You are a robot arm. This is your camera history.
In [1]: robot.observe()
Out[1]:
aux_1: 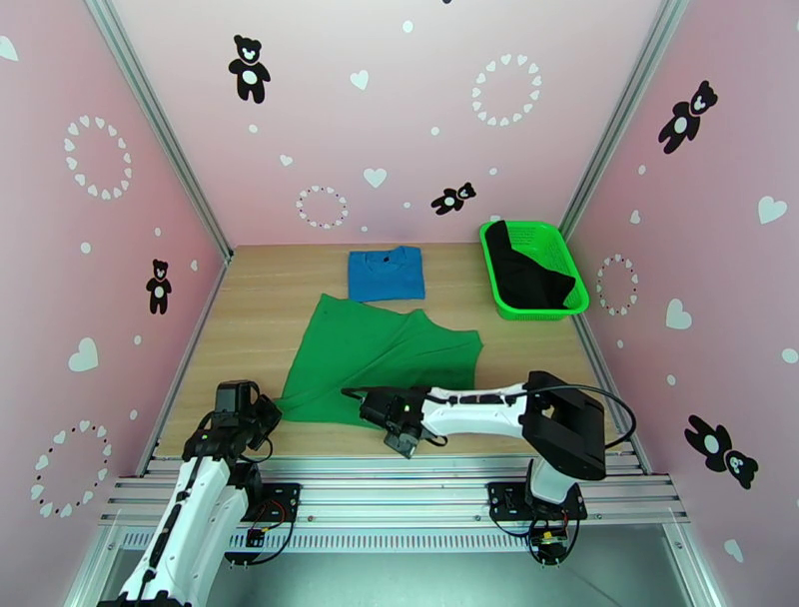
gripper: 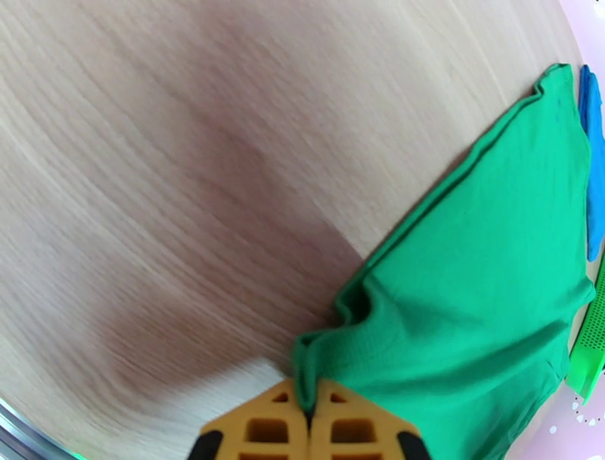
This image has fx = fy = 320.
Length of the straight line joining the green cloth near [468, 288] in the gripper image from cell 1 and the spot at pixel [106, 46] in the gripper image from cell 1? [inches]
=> 7.2 inches
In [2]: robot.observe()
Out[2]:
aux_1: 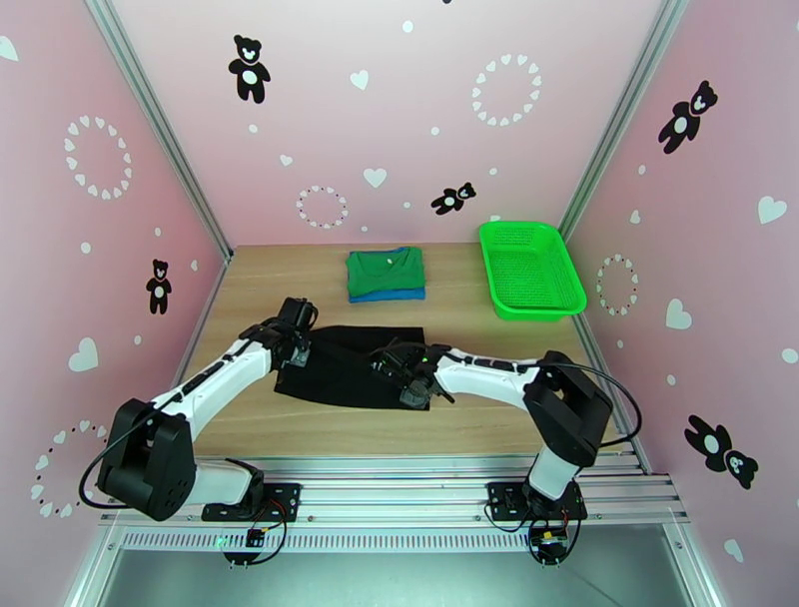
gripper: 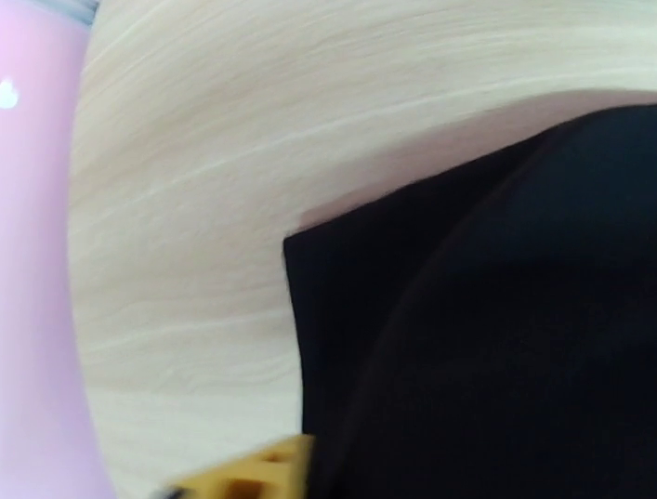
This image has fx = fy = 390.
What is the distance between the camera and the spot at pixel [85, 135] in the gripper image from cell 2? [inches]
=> 11.7 inches
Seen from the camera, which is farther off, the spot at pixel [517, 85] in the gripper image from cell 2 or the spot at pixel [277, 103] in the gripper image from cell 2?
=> the spot at pixel [277, 103] in the gripper image from cell 2
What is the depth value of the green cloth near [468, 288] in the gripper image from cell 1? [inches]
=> 5.8 inches
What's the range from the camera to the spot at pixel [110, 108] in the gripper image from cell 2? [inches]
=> 11.2 inches
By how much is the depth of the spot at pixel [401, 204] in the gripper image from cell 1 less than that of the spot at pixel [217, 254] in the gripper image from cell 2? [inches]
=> 4.1 inches
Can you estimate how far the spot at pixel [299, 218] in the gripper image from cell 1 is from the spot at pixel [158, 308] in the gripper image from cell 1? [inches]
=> 2.0 inches
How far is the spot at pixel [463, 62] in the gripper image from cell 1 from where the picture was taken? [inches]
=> 5.0 inches
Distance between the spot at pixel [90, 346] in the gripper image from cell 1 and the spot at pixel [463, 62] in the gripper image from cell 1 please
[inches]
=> 7.7 inches
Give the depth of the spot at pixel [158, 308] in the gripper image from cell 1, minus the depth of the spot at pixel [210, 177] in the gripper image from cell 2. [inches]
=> -5.8 inches
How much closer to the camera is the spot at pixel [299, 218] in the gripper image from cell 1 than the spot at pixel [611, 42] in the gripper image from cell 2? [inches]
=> 1.7 inches
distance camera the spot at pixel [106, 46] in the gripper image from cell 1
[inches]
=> 2.4 inches
